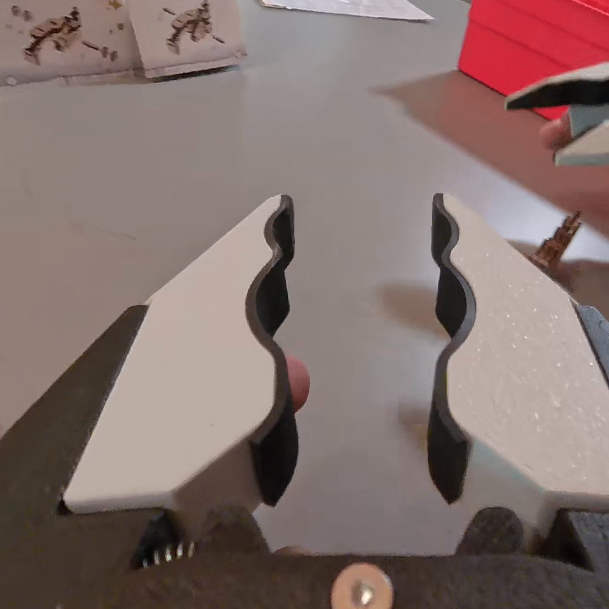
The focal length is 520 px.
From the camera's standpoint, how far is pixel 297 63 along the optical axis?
436 mm

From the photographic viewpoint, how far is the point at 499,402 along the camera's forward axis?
0.241 feet

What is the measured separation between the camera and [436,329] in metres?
0.25

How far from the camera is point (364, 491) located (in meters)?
0.19

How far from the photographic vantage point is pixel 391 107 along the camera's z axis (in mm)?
408

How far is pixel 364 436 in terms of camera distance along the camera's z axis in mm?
204

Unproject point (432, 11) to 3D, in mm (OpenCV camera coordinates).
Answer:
(178, -395, 632)

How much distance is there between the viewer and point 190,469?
71mm

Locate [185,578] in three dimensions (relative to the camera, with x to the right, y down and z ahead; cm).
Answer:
(-1.1, 2.7, 5.7)

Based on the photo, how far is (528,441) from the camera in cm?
6.8

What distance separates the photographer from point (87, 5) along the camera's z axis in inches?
12.97

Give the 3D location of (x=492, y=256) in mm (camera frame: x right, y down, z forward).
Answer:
(40, -10, 101)
